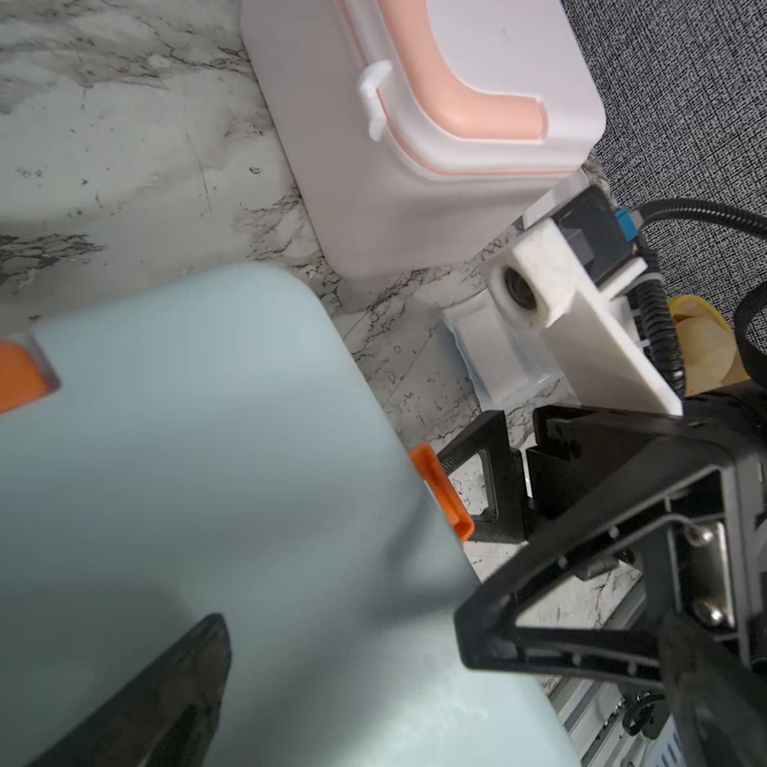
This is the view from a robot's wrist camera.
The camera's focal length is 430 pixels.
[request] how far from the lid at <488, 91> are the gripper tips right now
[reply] The gap from the gripper tips to the lid at <488, 91> is around 21.8 cm.
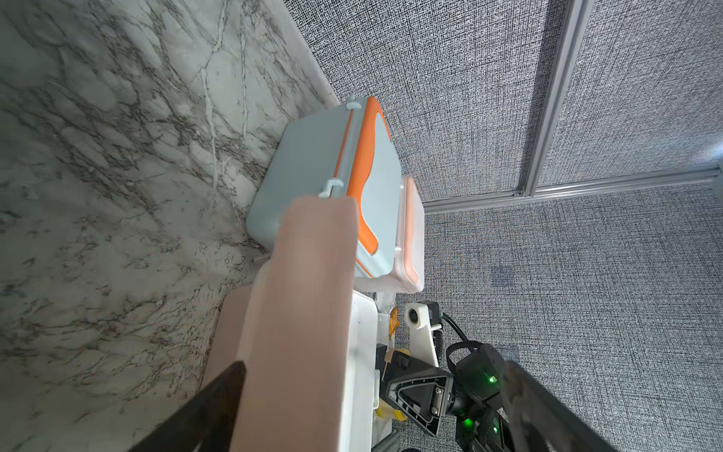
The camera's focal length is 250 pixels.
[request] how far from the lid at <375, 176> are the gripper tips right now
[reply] The gap from the gripper tips to the lid at <375, 176> is around 25.9 cm.
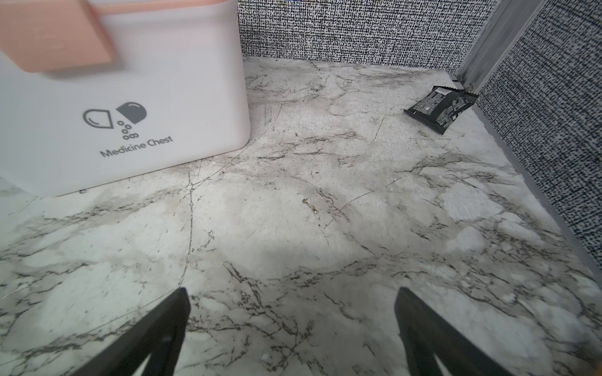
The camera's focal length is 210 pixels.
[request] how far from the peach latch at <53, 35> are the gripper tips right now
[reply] The gap from the gripper tips to the peach latch at <53, 35> is around 17.9 cm.
